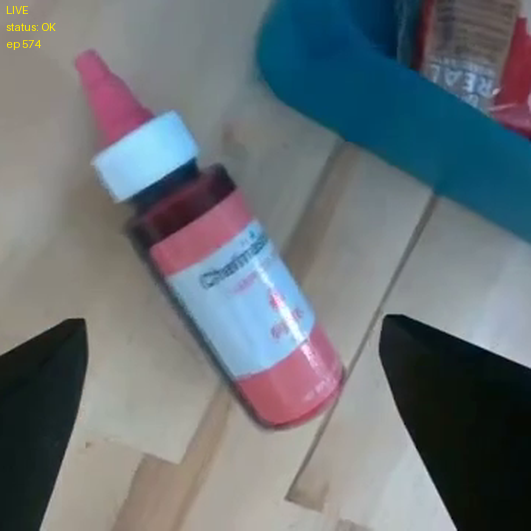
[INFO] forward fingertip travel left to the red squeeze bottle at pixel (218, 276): 2.2 cm
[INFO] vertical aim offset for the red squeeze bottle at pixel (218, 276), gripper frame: up by 0.7 cm
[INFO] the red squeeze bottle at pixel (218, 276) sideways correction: left by 0.6 cm
